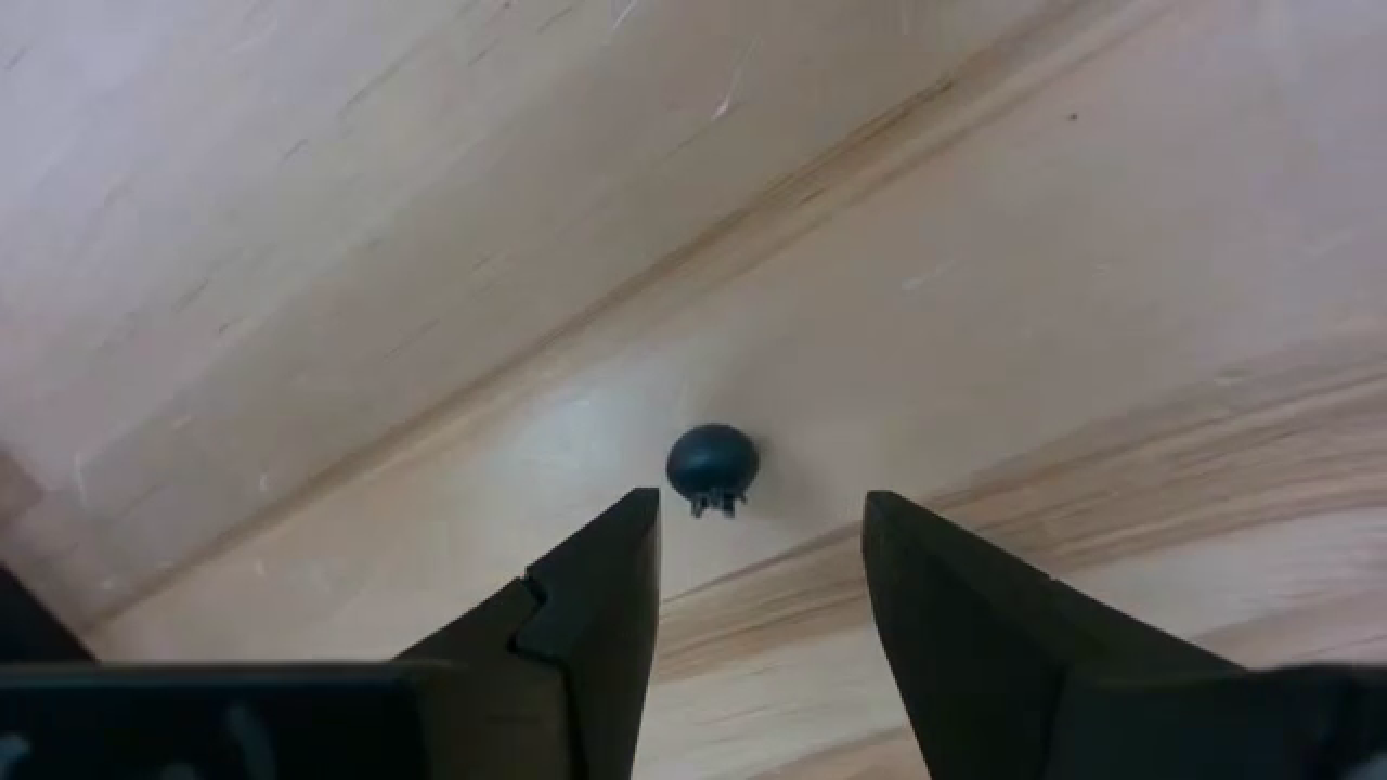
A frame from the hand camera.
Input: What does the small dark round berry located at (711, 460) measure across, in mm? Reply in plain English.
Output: To grasp the small dark round berry located at (711, 460), the gripper must open about 16 mm.
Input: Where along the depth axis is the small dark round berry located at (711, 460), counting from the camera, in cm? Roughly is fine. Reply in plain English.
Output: The depth of the small dark round berry located at (711, 460) is 12 cm.
